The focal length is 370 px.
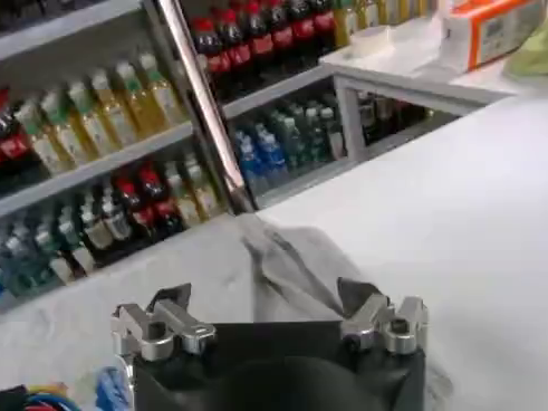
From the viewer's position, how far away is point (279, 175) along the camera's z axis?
125.5cm

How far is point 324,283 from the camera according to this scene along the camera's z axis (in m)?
0.315

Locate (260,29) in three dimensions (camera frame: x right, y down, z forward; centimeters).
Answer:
(-4.0, -51.3, 108.4)

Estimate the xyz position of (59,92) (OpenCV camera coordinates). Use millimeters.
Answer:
(-611, -322, 1023)

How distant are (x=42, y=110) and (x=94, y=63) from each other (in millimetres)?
345

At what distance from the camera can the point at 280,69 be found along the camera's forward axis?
1.157 m

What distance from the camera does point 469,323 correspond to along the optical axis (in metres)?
0.253

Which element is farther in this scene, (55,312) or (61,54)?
(61,54)

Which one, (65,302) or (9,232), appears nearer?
(65,302)

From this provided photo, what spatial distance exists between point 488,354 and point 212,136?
2.948 ft

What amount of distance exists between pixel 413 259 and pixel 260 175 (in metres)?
0.940

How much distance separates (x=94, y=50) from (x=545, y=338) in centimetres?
140.2

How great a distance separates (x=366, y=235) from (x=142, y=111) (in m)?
0.891

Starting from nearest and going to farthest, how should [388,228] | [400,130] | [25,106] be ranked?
[388,228] → [25,106] → [400,130]

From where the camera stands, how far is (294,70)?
1160mm

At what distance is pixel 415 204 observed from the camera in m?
0.373

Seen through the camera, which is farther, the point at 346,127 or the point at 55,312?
the point at 346,127

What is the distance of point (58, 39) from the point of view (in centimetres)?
117.2

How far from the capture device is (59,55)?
119.1cm

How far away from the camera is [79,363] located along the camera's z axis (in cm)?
31.1

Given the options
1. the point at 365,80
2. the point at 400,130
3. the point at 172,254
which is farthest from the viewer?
the point at 400,130

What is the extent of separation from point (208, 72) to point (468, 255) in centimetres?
89.7

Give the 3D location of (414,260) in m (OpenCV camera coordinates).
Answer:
(0.117, 0.046, 0.312)
